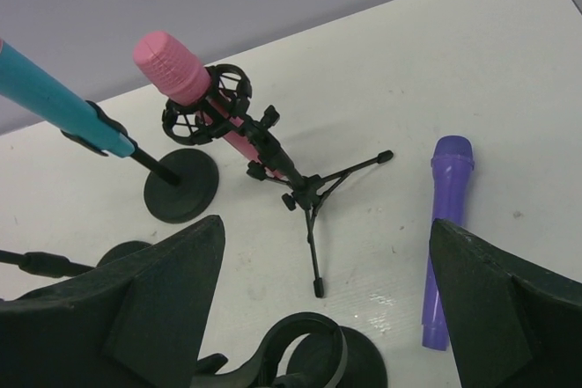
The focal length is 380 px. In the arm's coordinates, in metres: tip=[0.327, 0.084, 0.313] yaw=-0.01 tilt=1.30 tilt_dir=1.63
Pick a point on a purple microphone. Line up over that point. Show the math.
Purple microphone: pixel (452, 158)
Where the gripper would land: (401, 303)
Error right in the picture ≈ 0.072 m
Error up in the picture ≈ 0.150 m
Picture right, in the arm's axes = (cos(yaw), sin(yaw)) = (cos(-0.01), sin(-0.01)) = (1.000, -0.010)
Picture up, in the arm's axes = (-sin(yaw), cos(yaw)) = (0.010, 1.000)
Move = error right · picture right + error up · picture up = 0.072 · (1.000, -0.010) + 0.150 · (0.010, 1.000) = (0.073, 0.149) m
New position = tip + move = (0.327, 0.084) + (0.073, 0.149) = (0.400, 0.233) m
Length of the move = √(0.073² + 0.149²) = 0.166 m
Lined up to begin with (within 0.02 m)? 0.166 ≥ 0.02, so no
